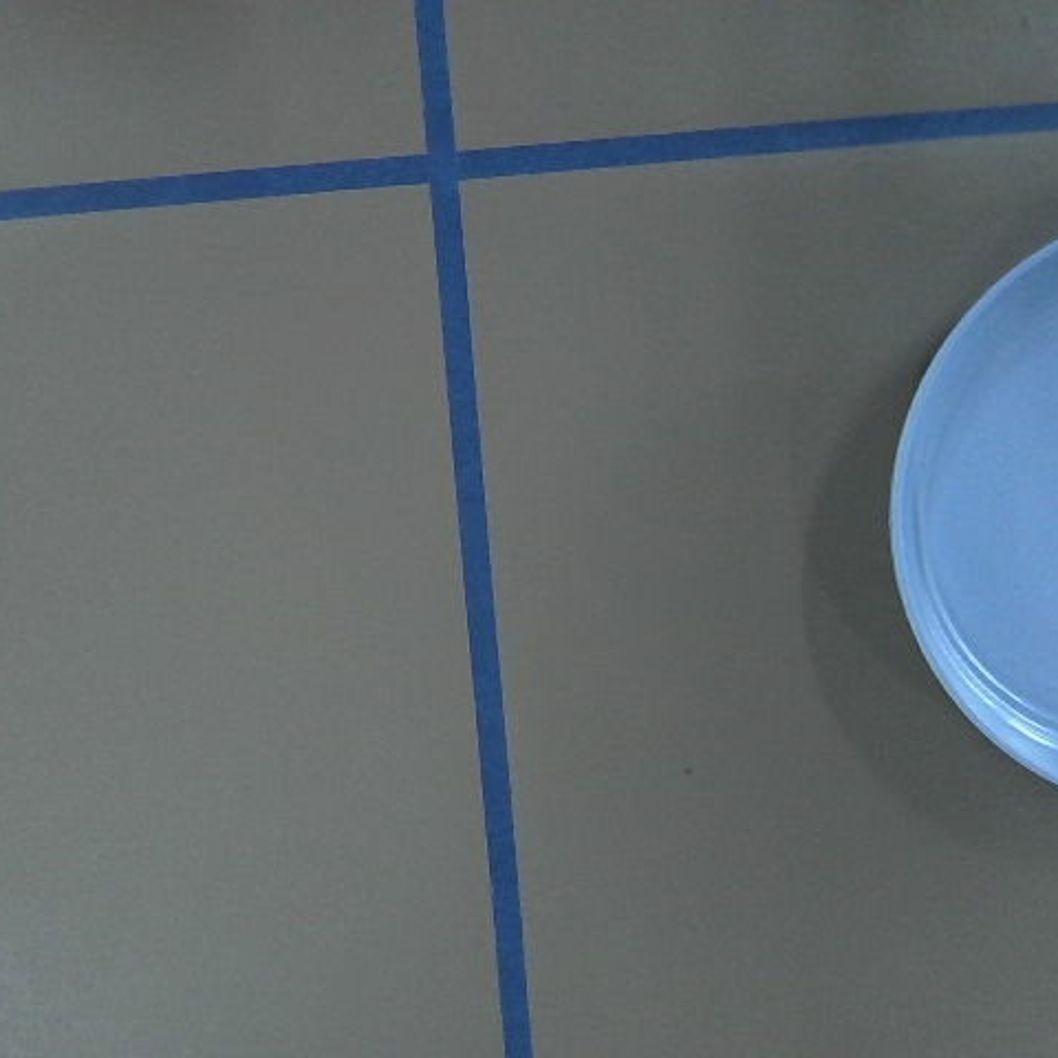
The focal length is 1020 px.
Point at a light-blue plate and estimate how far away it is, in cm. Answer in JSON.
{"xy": [1017, 452], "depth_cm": 35.7}
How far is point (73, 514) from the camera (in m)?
0.360
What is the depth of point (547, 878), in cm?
36.7
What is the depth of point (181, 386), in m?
0.357
